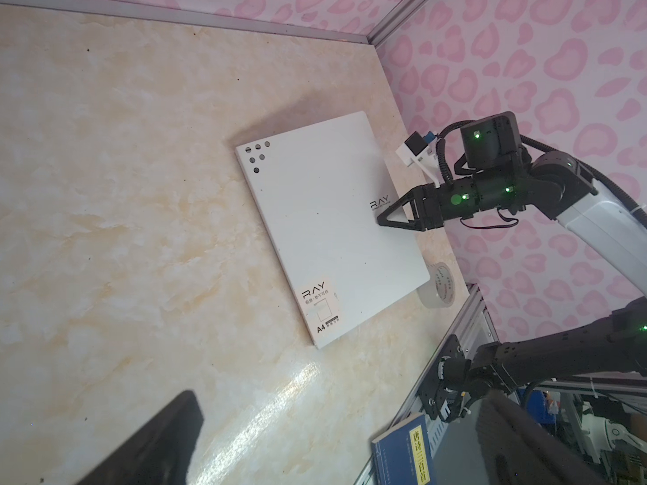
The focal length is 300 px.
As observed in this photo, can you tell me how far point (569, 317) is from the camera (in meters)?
0.75

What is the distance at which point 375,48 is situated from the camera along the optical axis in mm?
830

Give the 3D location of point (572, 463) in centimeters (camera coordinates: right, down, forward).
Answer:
(5.4, 4.4, 6.1)

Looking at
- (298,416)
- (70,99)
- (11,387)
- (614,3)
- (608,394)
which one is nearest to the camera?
(11,387)

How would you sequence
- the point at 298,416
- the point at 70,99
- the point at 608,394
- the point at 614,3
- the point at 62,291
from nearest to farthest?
1. the point at 62,291
2. the point at 70,99
3. the point at 298,416
4. the point at 614,3
5. the point at 608,394

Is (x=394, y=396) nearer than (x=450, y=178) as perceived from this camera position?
No

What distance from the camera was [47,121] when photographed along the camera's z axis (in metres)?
0.32

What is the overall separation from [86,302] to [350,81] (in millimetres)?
624

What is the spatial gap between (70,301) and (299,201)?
0.29m

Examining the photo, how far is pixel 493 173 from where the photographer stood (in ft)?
1.38

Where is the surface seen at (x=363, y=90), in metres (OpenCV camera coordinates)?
(0.097, -0.341, 0.705)

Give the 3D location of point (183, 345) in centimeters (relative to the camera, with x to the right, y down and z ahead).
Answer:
(-16.3, 11.2, 35.9)

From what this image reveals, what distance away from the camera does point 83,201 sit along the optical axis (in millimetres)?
330

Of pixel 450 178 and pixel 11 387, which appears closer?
pixel 11 387

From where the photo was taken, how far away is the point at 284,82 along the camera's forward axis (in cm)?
54.9

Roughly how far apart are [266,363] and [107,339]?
0.605 ft

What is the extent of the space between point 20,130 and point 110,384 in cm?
25.4

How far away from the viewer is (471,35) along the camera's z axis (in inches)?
26.70

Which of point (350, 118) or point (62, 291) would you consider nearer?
point (62, 291)

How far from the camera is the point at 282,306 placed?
449mm

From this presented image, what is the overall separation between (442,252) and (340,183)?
0.43 m

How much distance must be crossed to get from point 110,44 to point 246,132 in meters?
0.18

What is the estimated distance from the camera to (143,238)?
35.8cm
